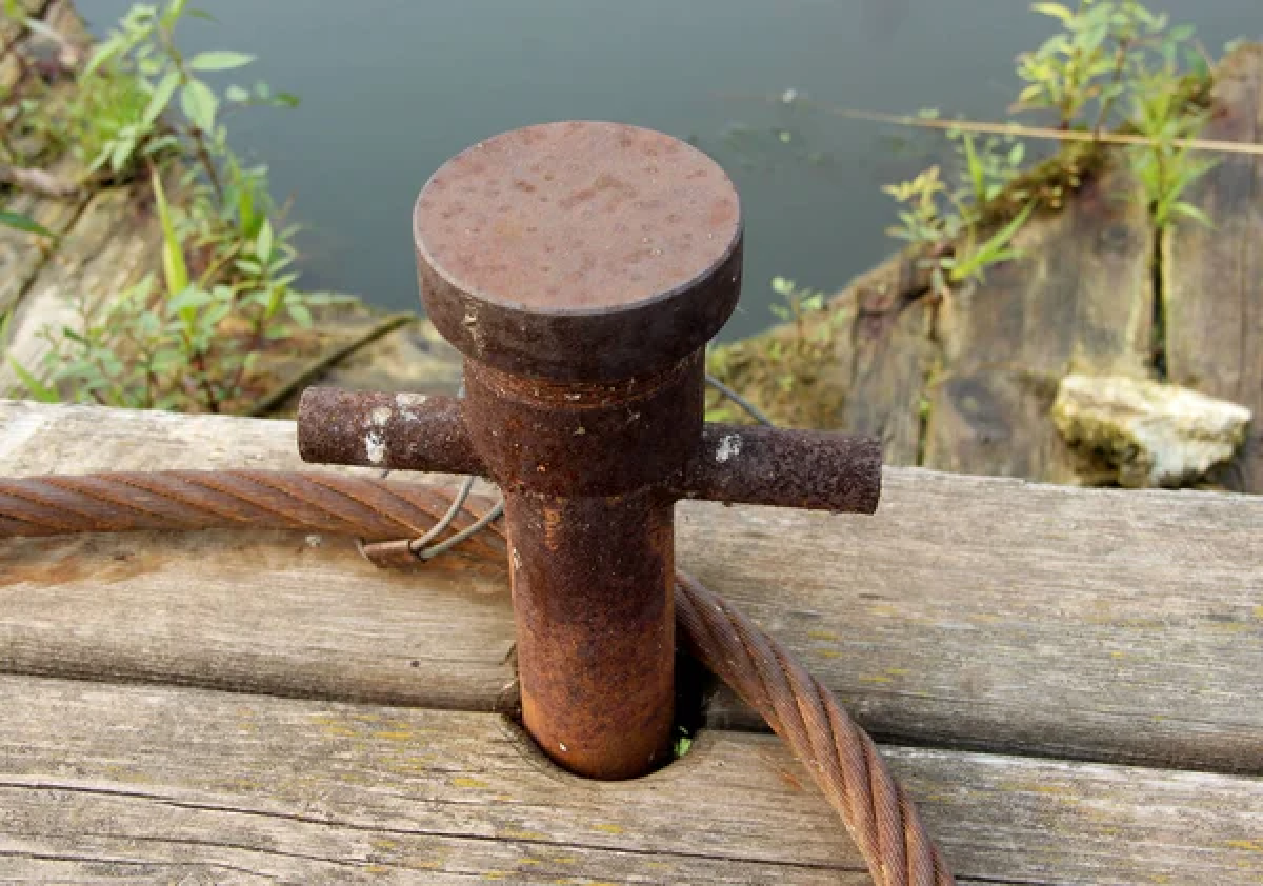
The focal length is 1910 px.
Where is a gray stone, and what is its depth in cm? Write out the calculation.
Pixel: (1148, 428)
Opposite edges: (1053, 411), (1240, 445)
Size in pixels = √((1240 - 1053)² + (445 - 411)²) = 190 px
True size ≈ 12.6 cm
Depth = focal length × true size / size in pixels = 1910 × 12.6 / 190 = 126.7 cm
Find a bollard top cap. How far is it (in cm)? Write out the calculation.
Pixel: (577, 249)
Opposite edges: (417, 253), (737, 249)
Size in pixels = √((737 - 417)² + (253 - 249)²) = 320 px
True size ≈ 10.3 cm
Depth = focal length × true size / size in pixels = 1910 × 10.3 / 320 = 61.5 cm
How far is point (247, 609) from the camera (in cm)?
80.8
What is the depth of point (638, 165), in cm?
64.2
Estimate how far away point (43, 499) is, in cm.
81.8
